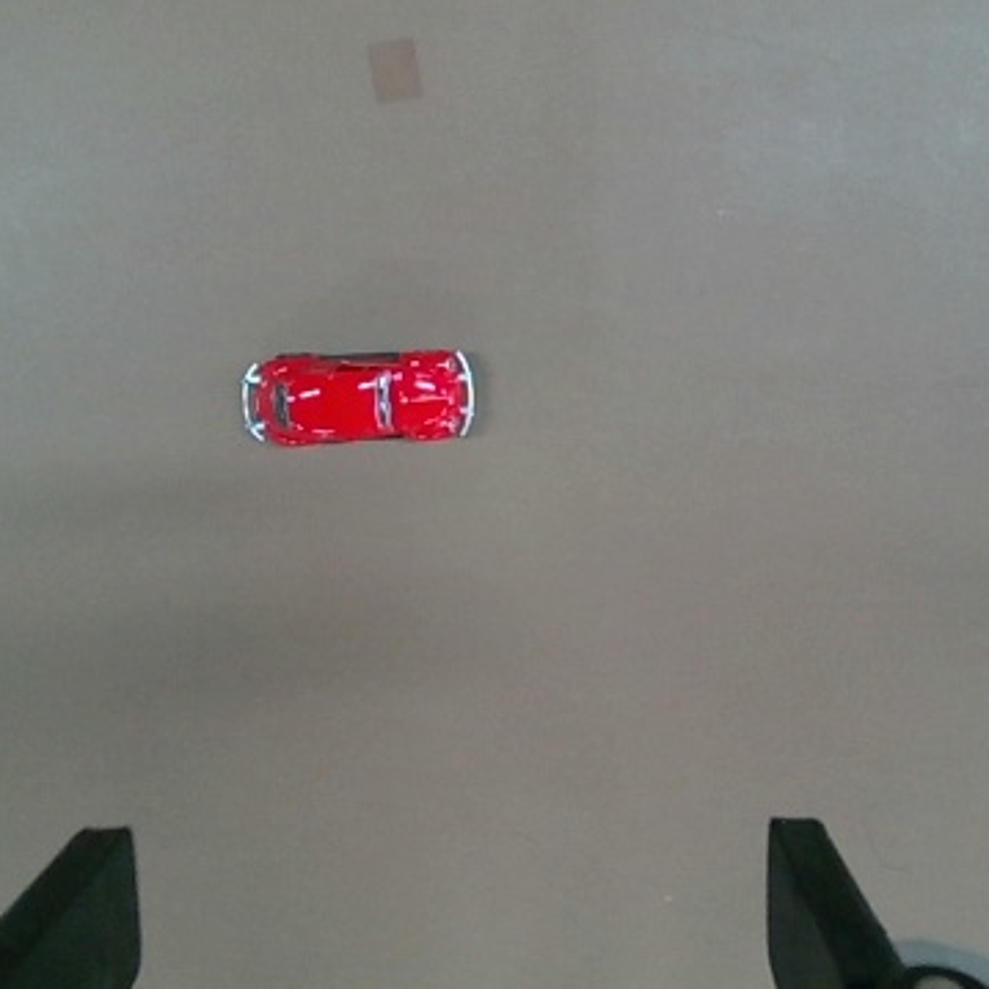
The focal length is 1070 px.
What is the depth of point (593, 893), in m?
0.60
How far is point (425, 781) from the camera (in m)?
0.59
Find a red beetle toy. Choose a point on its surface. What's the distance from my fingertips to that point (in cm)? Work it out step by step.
Where the fingertips would meet: pixel (459, 842), depth ≈ 16.4 cm
Red beetle toy: pixel (356, 395), depth ≈ 52.4 cm
Forward = object depth − fingertip depth = 52.4 − 16.4 = 36.0 cm
Right of the fingertips ≈ -7.3 cm
Down from the fingertips ≈ -8.4 cm
Total distance = √(forward² + right² + down²) = √(36.0² + (-7.3)² + (-8.4)²) = 37.7 cm
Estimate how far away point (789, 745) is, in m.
0.59
